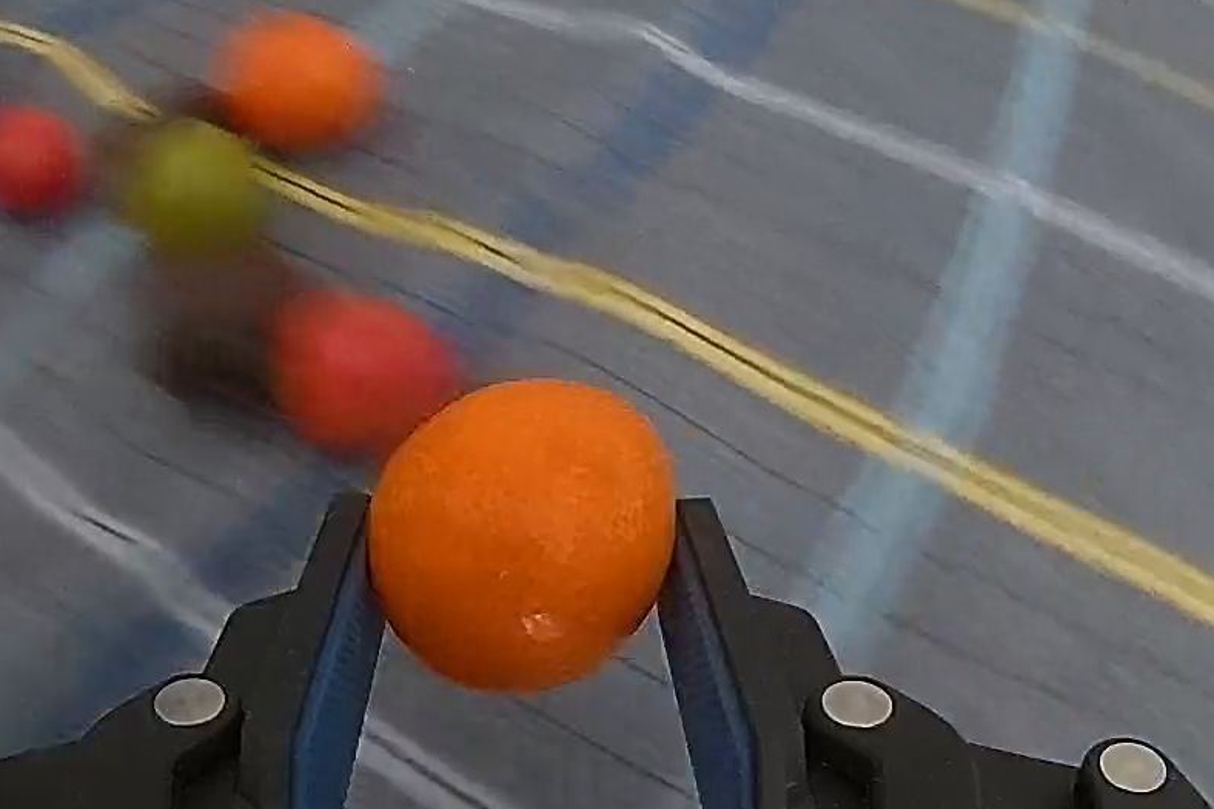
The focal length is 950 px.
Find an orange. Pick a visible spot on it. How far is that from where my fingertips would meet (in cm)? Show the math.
Where the fingertips would meet: pixel (523, 535), depth ≈ 12.9 cm
Orange: pixel (526, 512), depth ≈ 10.2 cm
Ahead = object depth − fingertip depth = 10.2 − 12.9 = -2.7 cm
Right of the fingertips ≈ 0.0 cm
Down from the fingertips ≈ -1.0 cm
Distance = √(ahead² + right² + down²) = √((-2.7)² + 0.0² + (-1.0)²) = 2.9 cm
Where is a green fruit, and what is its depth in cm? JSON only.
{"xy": [191, 193], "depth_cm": 22.2}
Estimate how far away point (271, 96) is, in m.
0.257
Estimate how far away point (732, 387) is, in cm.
21.1
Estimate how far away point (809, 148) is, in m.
0.268
